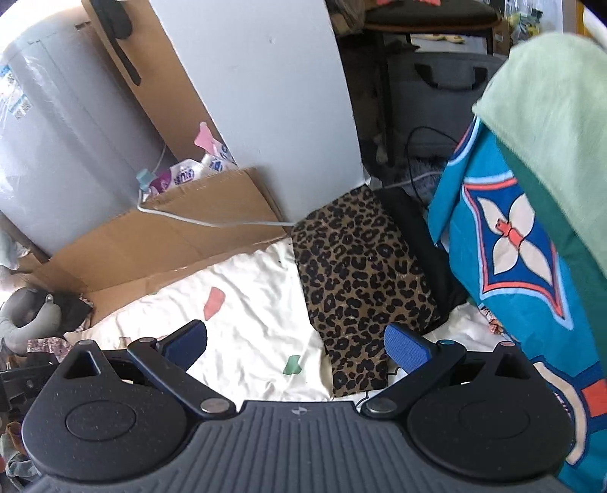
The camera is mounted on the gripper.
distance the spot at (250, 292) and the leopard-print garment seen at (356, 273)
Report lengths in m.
0.238
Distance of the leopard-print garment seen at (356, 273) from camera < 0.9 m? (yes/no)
Yes
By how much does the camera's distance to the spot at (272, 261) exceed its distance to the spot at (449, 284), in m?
0.158
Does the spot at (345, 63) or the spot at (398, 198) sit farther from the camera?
spot at (345, 63)
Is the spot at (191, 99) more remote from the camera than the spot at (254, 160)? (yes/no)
Yes
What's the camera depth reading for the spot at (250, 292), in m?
0.583
